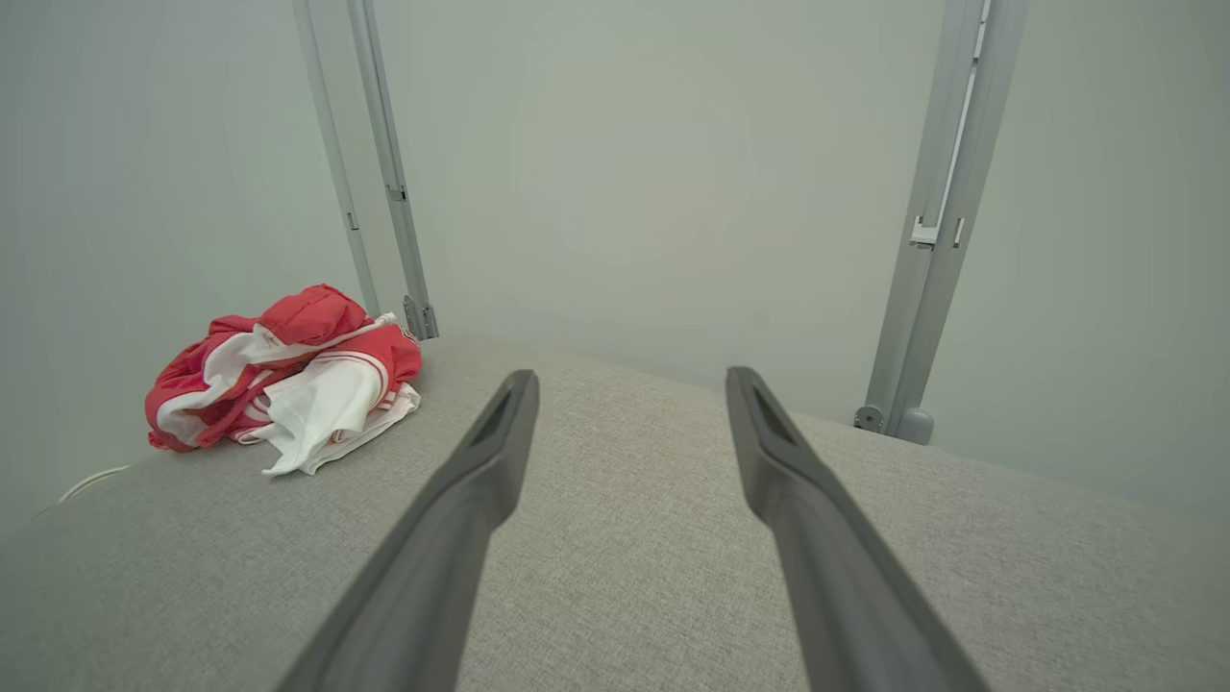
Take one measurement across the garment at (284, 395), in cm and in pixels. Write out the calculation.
Physical span ≈ 13.0 cm
Edge pixels: (258, 318), (311, 473)
Apparent span = √((311 − 258)² + (473 − 318)²) = 164 px
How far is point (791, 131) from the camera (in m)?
0.60
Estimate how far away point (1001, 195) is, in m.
0.52
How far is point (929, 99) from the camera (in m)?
0.51
